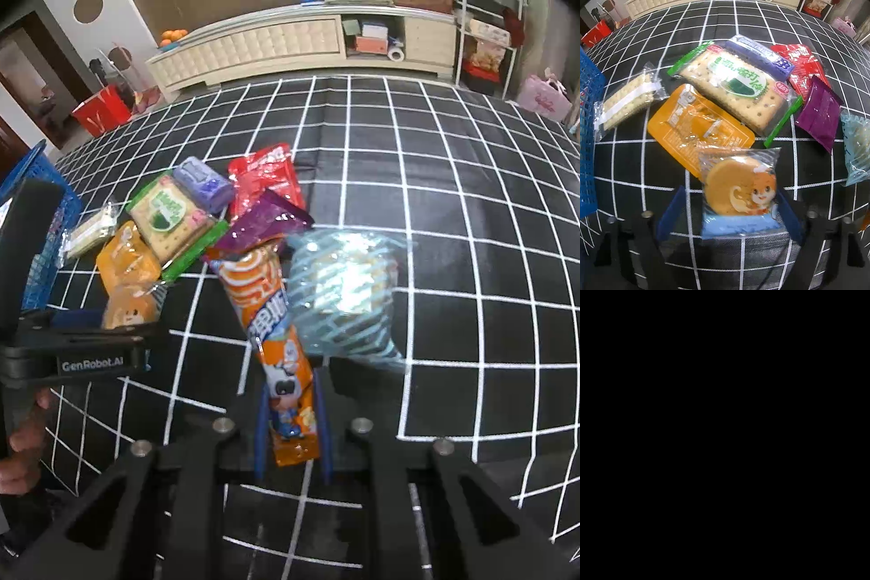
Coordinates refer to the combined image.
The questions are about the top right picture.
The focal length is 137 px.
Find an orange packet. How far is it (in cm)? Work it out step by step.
Pixel: (697, 129)
Endpoints: (677, 161), (720, 108)
Span in the image = sqrt((720 - 677)^2 + (161 - 108)^2) = 68 px
Real span ≈ 5.8 cm
Depth = focal length * real span / span in the image = 137 * 5.8 / 68 = 11.7 cm
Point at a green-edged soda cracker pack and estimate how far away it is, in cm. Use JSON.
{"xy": [737, 89], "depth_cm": 10.9}
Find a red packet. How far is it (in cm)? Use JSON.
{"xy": [802, 65], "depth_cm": 12.3}
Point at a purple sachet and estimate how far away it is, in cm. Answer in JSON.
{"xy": [820, 112], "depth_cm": 11.2}
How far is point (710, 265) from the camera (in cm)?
9.9
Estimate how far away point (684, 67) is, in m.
0.113
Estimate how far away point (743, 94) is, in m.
0.108
